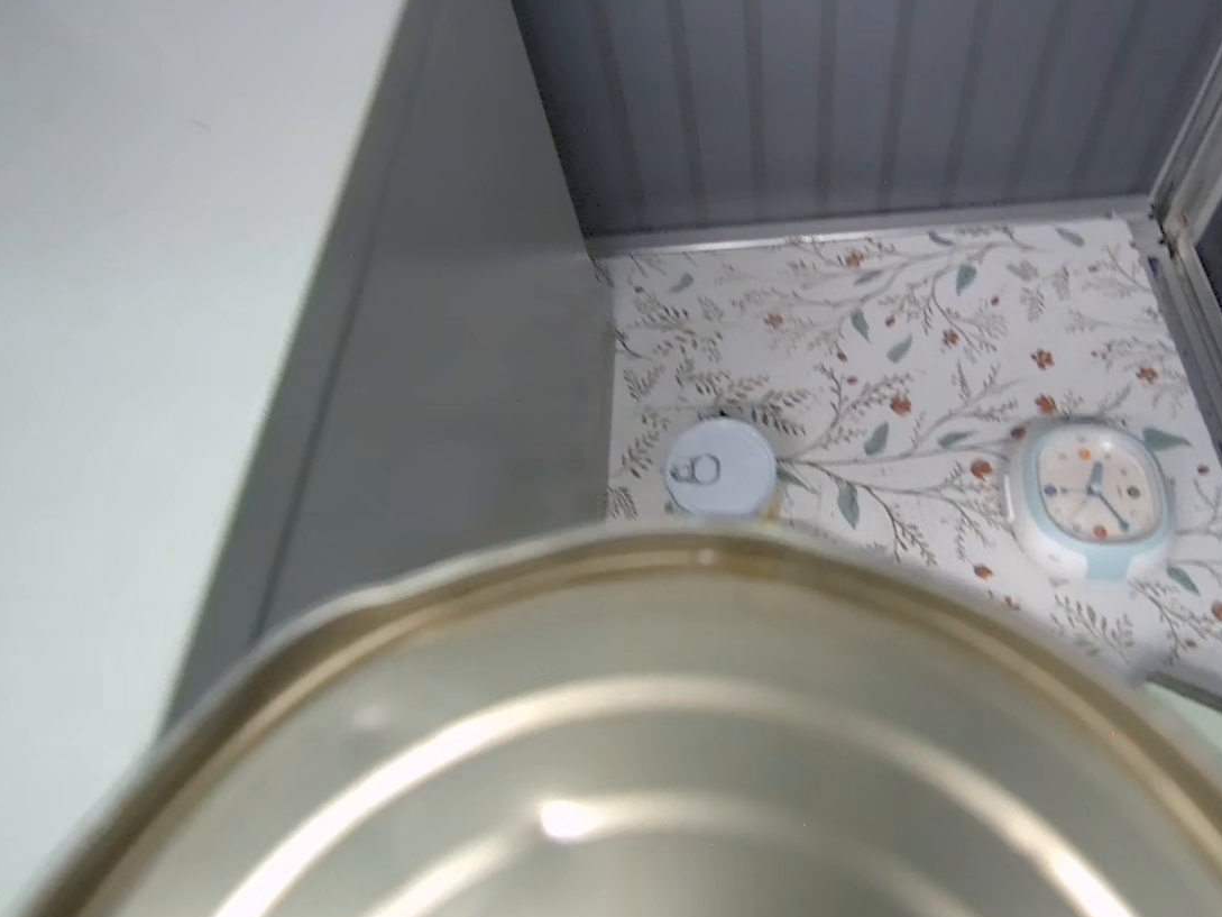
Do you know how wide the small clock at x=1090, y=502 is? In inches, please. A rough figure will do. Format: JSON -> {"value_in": 4}
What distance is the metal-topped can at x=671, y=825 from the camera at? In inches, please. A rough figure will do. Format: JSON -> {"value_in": 5}
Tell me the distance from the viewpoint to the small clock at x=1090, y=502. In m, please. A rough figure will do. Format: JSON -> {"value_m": 0.49}
